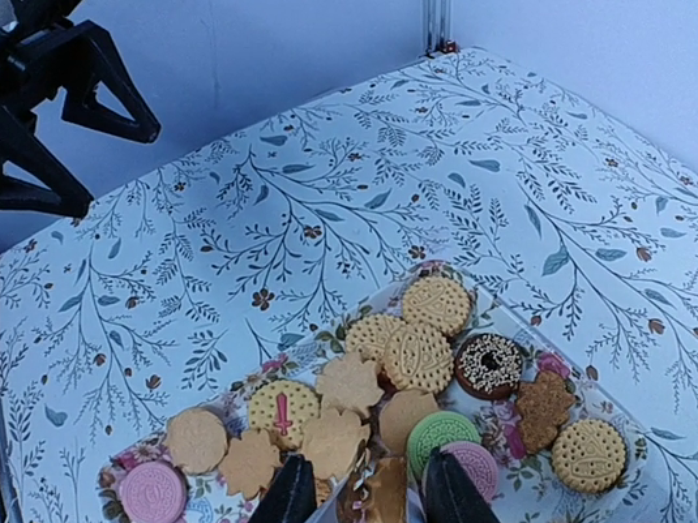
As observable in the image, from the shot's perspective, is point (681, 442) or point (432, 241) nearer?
point (681, 442)

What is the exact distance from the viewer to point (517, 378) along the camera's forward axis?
0.26m

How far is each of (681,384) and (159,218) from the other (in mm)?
469

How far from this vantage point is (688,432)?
0.23 m

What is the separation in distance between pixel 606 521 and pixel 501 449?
81mm

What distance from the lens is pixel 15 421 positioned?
27.2cm

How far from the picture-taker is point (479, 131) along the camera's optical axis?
0.45 metres

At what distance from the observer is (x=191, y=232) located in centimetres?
38.7

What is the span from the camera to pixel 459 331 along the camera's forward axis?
0.30 meters

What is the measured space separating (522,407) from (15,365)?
1.311 feet

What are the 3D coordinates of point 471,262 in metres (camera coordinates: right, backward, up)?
(0.096, -0.340, -0.001)

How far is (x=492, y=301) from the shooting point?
296 millimetres

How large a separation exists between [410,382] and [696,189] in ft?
1.25

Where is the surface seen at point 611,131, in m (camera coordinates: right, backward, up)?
(0.305, -0.440, 0.150)

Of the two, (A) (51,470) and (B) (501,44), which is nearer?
(A) (51,470)

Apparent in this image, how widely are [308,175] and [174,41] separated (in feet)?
0.77

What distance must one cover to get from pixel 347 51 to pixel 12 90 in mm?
489

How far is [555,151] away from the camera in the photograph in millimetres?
421

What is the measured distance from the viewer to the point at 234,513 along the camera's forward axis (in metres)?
0.23

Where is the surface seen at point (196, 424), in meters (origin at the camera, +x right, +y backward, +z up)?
(-0.094, -0.251, -0.100)

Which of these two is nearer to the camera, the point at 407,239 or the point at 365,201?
the point at 407,239

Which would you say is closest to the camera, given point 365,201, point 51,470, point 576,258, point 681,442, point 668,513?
point 668,513

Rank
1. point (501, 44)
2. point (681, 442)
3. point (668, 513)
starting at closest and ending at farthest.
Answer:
1. point (668, 513)
2. point (681, 442)
3. point (501, 44)
